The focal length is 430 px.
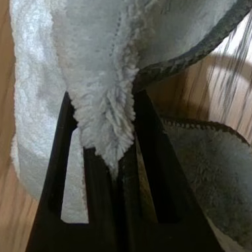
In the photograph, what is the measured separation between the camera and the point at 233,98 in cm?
27.1

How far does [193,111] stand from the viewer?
0.901 ft

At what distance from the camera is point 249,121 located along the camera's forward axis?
27.5 centimetres

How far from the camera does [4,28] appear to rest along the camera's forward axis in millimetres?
261
